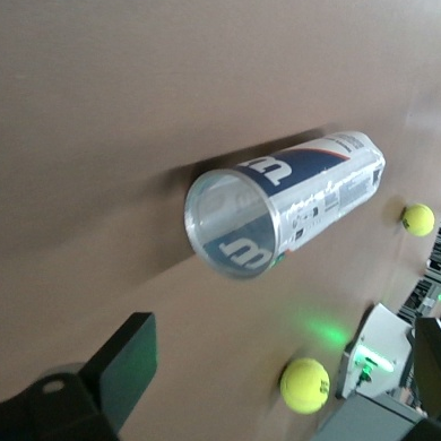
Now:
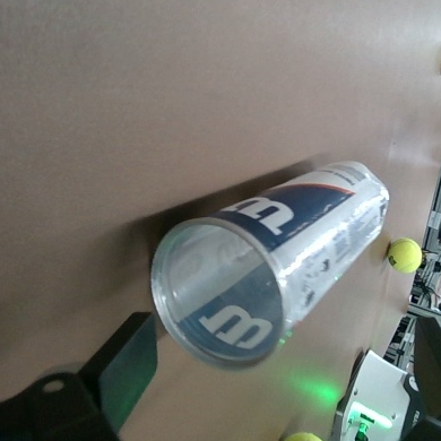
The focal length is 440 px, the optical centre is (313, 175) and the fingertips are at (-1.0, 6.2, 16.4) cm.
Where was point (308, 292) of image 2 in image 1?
[297, 229]
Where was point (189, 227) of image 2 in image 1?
[214, 176]
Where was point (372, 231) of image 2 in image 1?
[364, 190]
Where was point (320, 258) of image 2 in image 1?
[310, 206]
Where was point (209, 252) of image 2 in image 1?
[230, 196]
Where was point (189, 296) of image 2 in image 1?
[212, 227]
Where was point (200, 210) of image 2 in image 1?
[223, 164]
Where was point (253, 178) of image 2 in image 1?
[270, 140]
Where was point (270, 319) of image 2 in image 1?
[271, 249]
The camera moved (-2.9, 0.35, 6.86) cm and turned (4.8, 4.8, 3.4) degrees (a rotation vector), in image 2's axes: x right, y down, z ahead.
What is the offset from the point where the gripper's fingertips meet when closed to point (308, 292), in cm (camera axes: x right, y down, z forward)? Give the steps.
Match in image 1: (297, 229)
Lens distortion: small
With the camera's turn undone = (297, 229) rotated by (-4.8, -4.8, -3.4) degrees = (264, 269)
Disparity in x = 264 - 308 = -44 px
Pixels from centre = 264 - 313 = -49 px
Depth = (focal length · move right - pixels from centre · move ahead) / disparity = (440 · (-2.9) - (-49) · 6.86) / (-44) = (-1276 - (-336.14)) / (-44) = -939.86 / (-44) = 21.4 cm
Right of the camera = (x - centre x) · depth / focal length = (308 - 313) · 21.4 / 440 = -0.2 cm
Down from the camera = (y - centre y) · depth / focal length = (292 - 175) · 21.4 / 440 = 5.7 cm
Offset = (right, down, depth) - fingertips = (-0.2, 5.7, 21.4) - (-1.0, 6.2, 16.4) = (0.8, -0.5, 5.0) cm
Between the fingers? no
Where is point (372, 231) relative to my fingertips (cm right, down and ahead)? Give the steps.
Match in image 1: (364, 190)
Lens distortion: small
With the camera's turn undone = (364, 190) rotated by (-4.8, -4.8, -3.4) degrees = (329, 225)
Disparity in x = 329 - 372 = -43 px
Pixels from centre = 329 - 313 = 16 px
Depth = (focal length · move right - pixels from centre · move ahead) / disparity = (440 · (-2.9) - 16 · 6.86) / (-43) = (-1276 - 109.76) / (-43) = -1385.76 / (-43) = 32.2 cm
Right of the camera = (x - centre x) · depth / focal length = (372 - 313) · 32.2 / 440 = 4.3 cm
Down from the camera = (y - centre y) · depth / focal length = (231 - 175) · 32.2 / 440 = 4.1 cm
Offset = (right, down, depth) - fingertips = (4.3, 4.1, 32.2) - (-1.0, 6.2, 16.4) = (5.3, -2.1, 15.8) cm
Between the fingers? no
